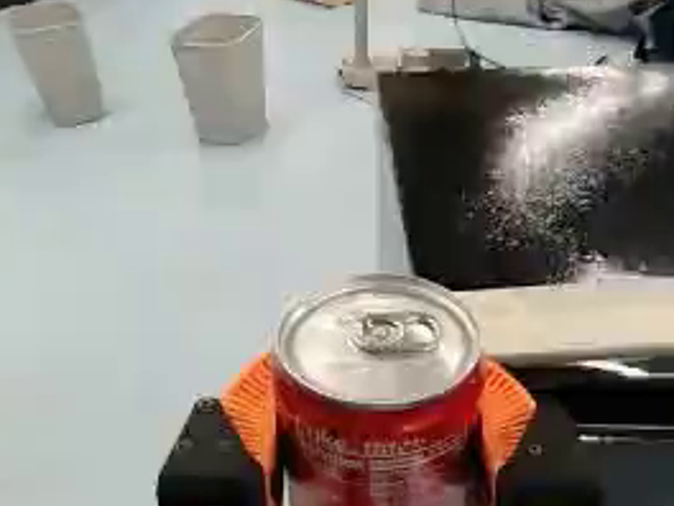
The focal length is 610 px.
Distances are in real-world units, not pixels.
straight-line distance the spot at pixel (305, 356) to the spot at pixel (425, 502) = 0.06 meters
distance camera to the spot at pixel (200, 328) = 1.46 meters
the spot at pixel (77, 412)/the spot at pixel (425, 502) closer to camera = the spot at pixel (425, 502)
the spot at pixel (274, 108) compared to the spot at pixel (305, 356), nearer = the spot at pixel (305, 356)
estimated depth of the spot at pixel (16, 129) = 2.42 meters
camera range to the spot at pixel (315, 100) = 2.55 meters
